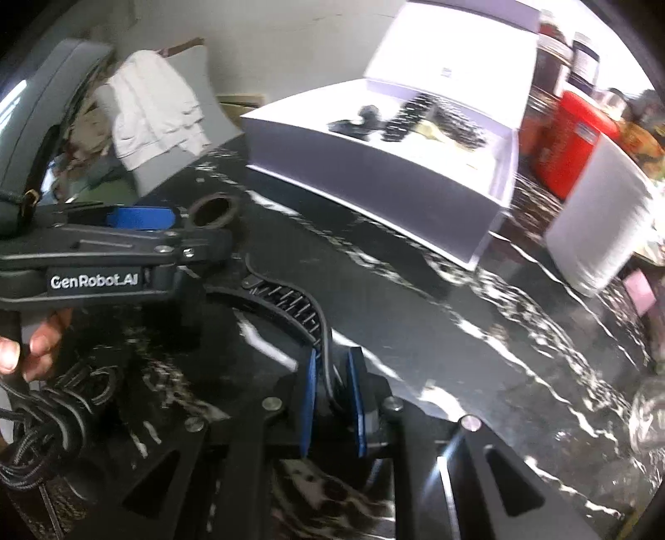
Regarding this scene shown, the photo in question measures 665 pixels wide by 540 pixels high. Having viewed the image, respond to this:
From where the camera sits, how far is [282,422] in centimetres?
7.1

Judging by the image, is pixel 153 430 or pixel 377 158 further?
pixel 377 158

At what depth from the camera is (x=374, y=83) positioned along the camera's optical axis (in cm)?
27.4

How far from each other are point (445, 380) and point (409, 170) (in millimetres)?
123

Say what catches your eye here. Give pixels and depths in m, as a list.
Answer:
- bench (457,345): 0.132 m
- black toothed hair comb (291,303): 0.146 m

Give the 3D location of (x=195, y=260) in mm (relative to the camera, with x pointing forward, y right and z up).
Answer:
(114, -67, 13)

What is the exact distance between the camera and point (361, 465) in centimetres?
10.0

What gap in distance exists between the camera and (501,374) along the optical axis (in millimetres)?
120

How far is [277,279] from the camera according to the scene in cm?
15.7

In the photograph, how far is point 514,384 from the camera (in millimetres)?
116

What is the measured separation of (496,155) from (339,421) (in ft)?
1.135

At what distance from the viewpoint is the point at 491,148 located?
24.6 cm

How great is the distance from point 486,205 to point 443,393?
0.106 meters

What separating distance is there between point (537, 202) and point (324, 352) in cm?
29.7

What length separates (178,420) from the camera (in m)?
0.108

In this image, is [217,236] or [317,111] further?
[317,111]

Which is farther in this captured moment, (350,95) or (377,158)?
(350,95)

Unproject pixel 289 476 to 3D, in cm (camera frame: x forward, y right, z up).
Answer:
(9.7, -1.9, -9.0)
